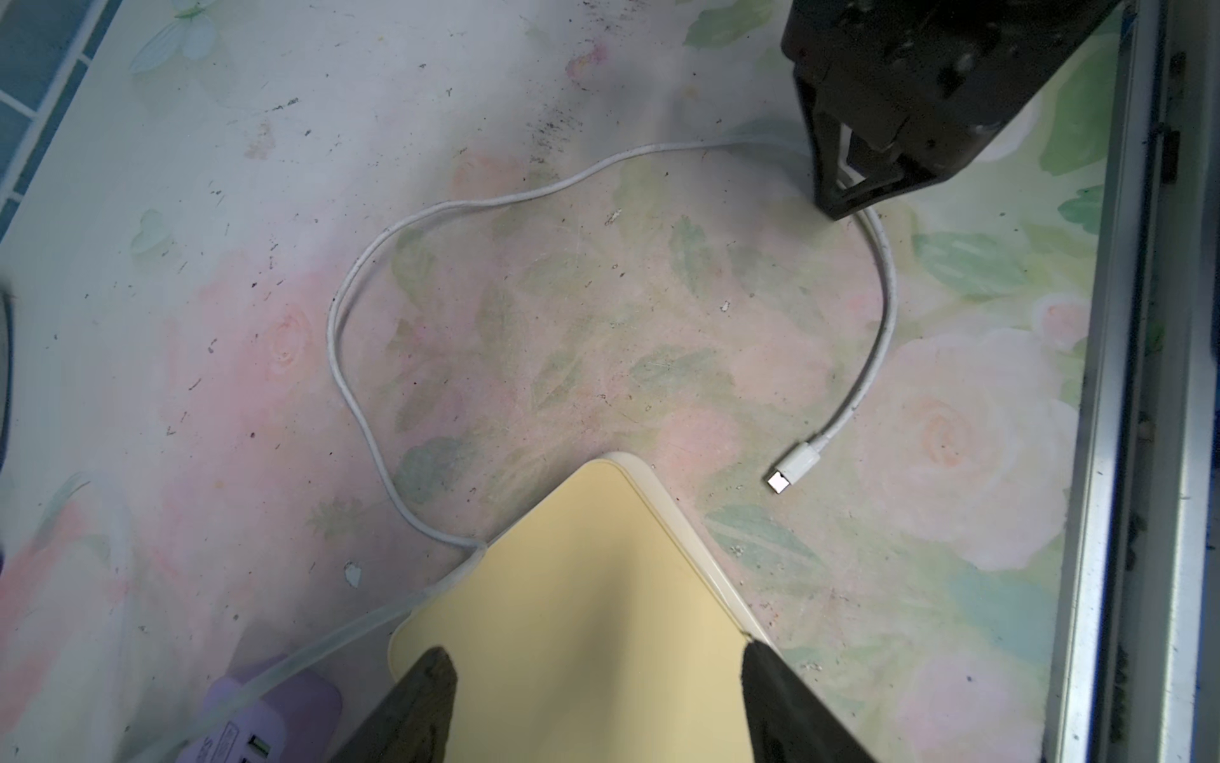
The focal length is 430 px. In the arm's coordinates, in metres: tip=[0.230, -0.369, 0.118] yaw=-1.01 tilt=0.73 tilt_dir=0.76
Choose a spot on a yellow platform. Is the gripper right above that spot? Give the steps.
Yellow platform: at (595, 629)
Where the gripper would land: (630, 596)
Offset right in the image ≈ -0.013 m
Offset up in the image ≈ -0.012 m
Image right, in the arm's axes = (cos(yaw), sin(yaw)) = (cos(-1.01), sin(-1.01)) = (0.532, -0.847)
Image up, in the arm's axes = (-sin(yaw), cos(yaw)) = (0.847, 0.532)
Move = offset right * image right + offset up * image up = -0.013 * (0.532, -0.847) + (-0.012) * (0.847, 0.532) = (-0.017, 0.005) m
Goal = tip + move = (0.230, -0.369) + (-0.017, 0.005) = (0.213, -0.364) m
Distance to move = sqrt((-0.017)^2 + 0.005^2) = 0.018 m
Lined up (within 0.02 m)? 0.018 < 0.02, so yes
